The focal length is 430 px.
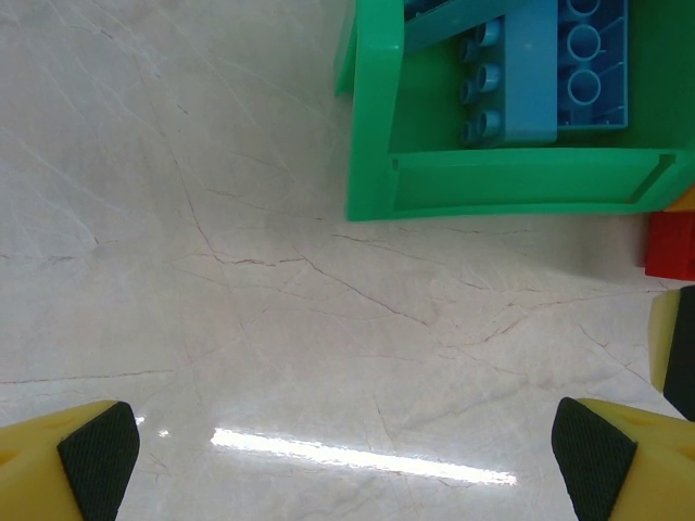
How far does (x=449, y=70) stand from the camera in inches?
6.80

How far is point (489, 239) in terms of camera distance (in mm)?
183

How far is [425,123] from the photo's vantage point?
0.569 ft

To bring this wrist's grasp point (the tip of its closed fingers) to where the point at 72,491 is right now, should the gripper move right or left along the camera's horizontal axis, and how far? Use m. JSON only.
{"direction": "left", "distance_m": 0.047}

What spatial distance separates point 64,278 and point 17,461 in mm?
121

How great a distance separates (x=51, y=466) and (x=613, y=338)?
0.692ft

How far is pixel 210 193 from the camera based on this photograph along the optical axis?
170 mm

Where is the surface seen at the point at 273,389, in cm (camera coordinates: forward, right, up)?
(17.8, -2.9, -5.3)

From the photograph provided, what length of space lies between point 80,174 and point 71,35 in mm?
52

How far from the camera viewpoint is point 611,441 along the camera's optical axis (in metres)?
0.074

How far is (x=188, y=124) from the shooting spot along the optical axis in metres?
0.168

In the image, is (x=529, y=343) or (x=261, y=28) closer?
(x=261, y=28)

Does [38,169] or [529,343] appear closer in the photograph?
[38,169]

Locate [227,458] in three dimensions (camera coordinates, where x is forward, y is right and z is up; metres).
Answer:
(0.179, -0.048, -0.083)

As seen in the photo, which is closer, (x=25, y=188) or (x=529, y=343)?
(x=25, y=188)

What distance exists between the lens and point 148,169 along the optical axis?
0.167m

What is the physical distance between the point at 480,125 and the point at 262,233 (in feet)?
0.303

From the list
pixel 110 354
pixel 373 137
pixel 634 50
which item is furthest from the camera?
pixel 110 354

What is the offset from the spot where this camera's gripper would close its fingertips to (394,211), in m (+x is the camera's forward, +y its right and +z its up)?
(0.053, 0.017, 0.052)

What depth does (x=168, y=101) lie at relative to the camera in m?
0.166

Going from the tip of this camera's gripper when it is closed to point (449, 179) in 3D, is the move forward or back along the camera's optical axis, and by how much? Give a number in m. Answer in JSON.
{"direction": "forward", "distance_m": 0.044}

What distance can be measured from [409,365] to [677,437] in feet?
0.386

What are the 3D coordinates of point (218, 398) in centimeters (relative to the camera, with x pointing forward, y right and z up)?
(17.6, -5.1, -5.7)

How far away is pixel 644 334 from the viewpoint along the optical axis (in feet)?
0.635

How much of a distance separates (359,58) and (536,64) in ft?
0.255

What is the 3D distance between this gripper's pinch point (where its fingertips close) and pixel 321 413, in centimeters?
9.4

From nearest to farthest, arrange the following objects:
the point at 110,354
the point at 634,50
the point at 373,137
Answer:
1. the point at 373,137
2. the point at 634,50
3. the point at 110,354
